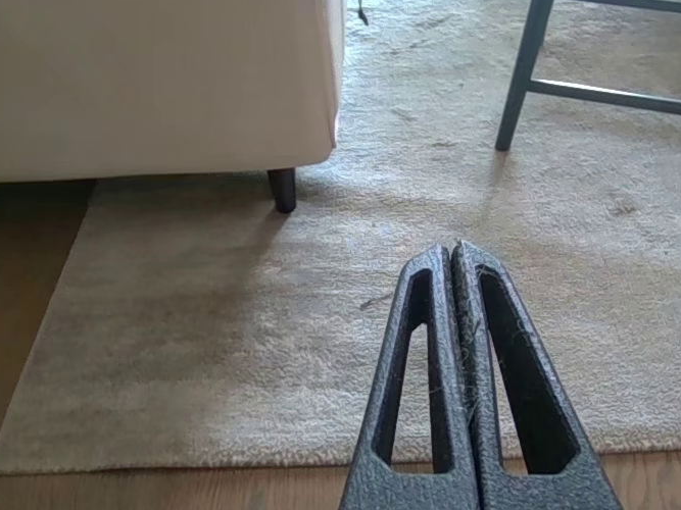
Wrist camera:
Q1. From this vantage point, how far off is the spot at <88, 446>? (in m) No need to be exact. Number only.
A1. 0.83

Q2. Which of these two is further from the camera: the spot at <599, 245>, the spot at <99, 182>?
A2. spot at <99, 182>

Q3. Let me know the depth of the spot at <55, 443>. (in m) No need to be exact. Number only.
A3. 0.84

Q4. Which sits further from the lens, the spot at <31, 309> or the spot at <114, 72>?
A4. spot at <31, 309>

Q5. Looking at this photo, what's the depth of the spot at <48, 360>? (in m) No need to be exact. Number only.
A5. 0.93

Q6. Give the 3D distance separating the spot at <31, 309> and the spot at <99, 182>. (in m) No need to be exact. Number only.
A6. 0.28

